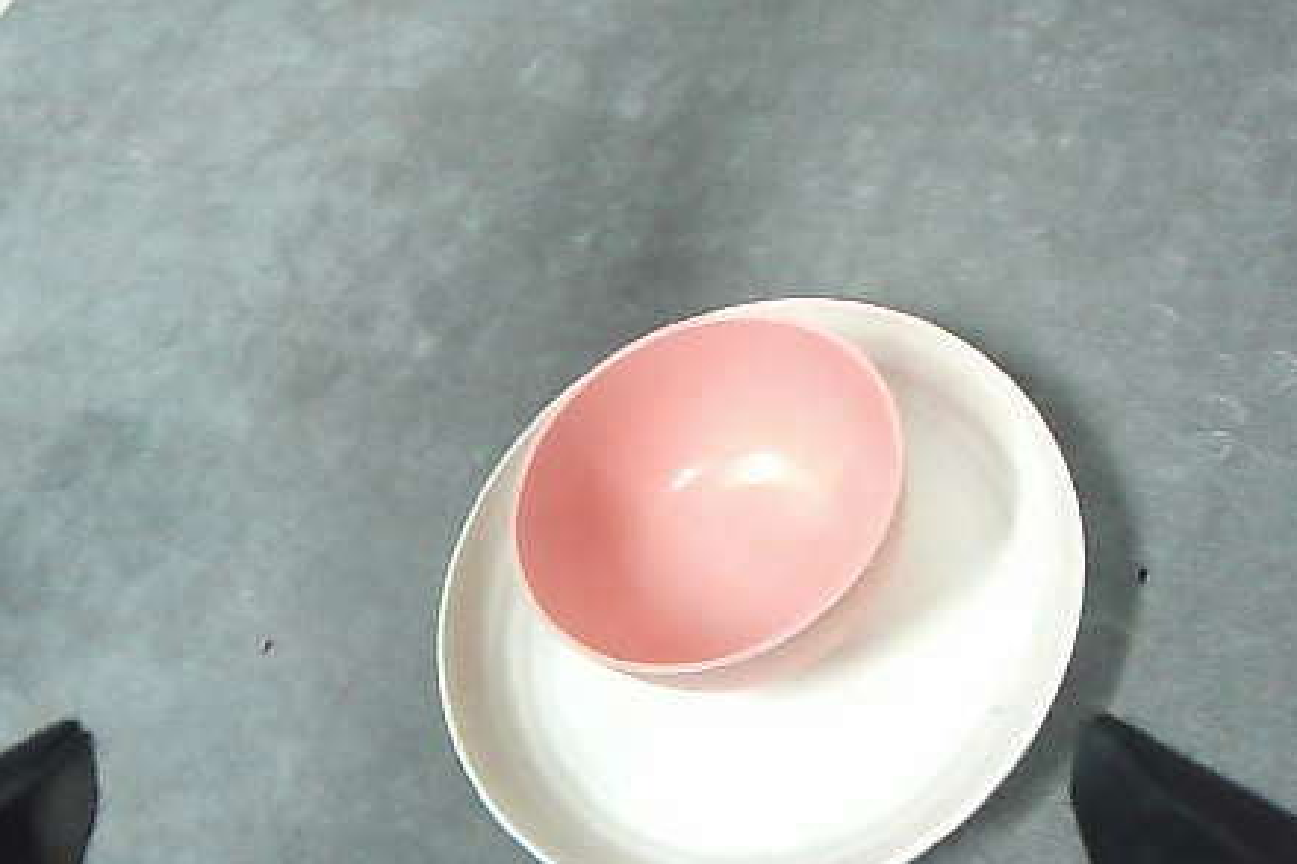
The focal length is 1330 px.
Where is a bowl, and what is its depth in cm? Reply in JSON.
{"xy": [708, 490], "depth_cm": 44.7}
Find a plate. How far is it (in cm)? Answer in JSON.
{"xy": [856, 771], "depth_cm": 37.2}
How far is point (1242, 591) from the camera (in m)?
0.364
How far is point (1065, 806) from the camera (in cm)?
35.4
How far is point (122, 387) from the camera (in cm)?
61.9
